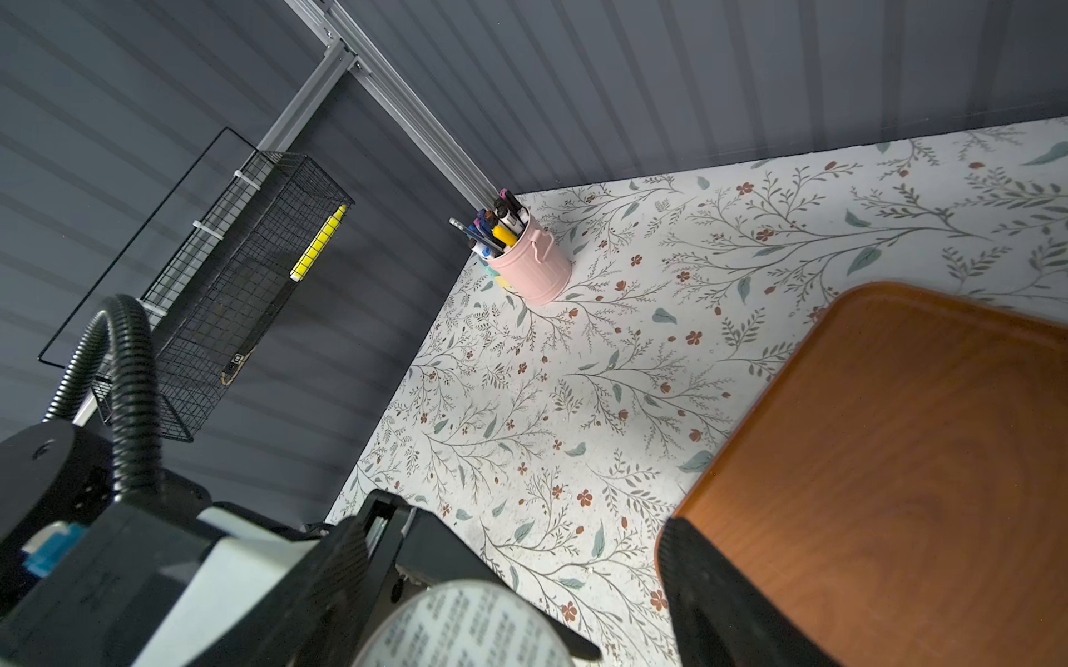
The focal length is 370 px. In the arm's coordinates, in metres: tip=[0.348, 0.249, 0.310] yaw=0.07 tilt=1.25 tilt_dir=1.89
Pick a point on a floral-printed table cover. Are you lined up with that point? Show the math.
Floral-printed table cover: pixel (565, 411)
Going straight down, the gripper lands at: (751, 625)
Offset right in the image ≈ -0.140 m
Offset up in the image ≈ 0.205 m
Image right, in the arm's axes = (cos(yaw), sin(yaw)) = (cos(0.07), sin(0.07)) = (0.998, 0.070)
Image up, in the arm's axes = (-sin(yaw), cos(yaw)) = (-0.070, 0.998)
Move = offset right × image right + offset up × image up = -0.140 × (0.998, 0.070) + 0.205 × (-0.070, 0.998) = (-0.154, 0.195) m
New position = tip + move = (0.348, 0.249) + (-0.154, 0.195) = (0.194, 0.444) m
Length of the move = √((-0.154)² + 0.195²) = 0.248 m
Lined up (within 0.02 m)? 0.248 ≥ 0.02, so no
